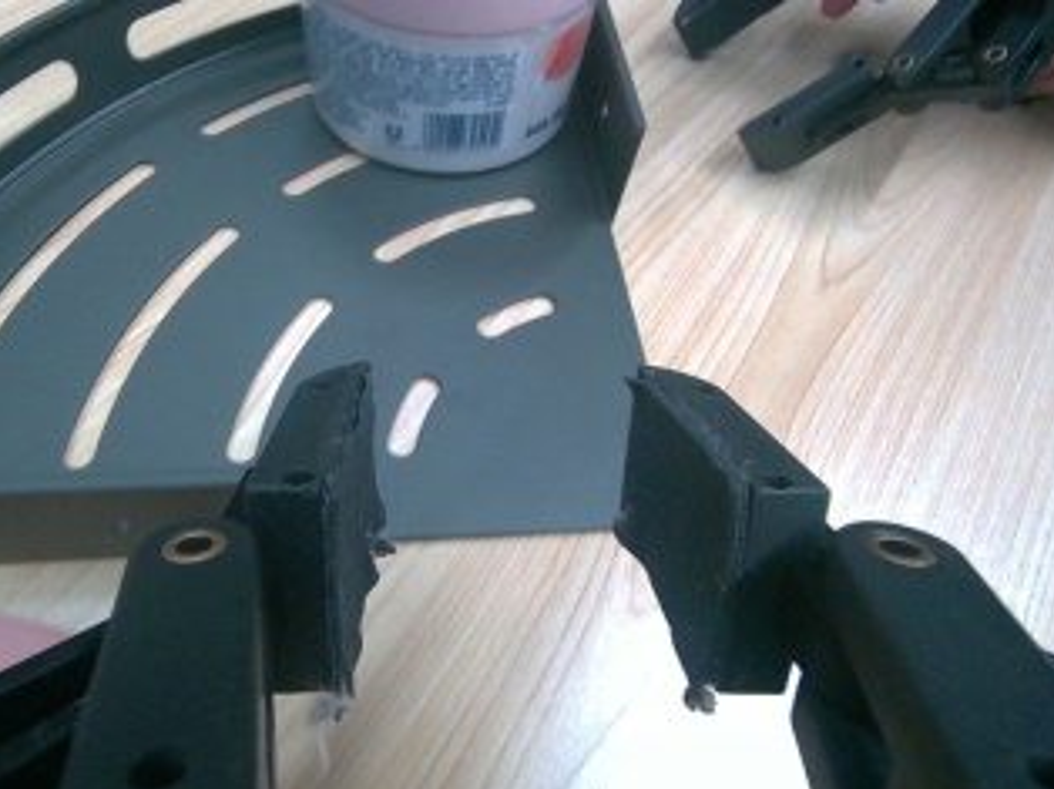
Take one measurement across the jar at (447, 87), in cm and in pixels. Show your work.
True size ≈ 8.2 cm
Endpoints: (313, 87), (572, 87)
Size in the image = 572 − 313 = 259 px
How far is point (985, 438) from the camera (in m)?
0.20
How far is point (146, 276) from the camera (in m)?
0.21
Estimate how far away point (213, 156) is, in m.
0.24
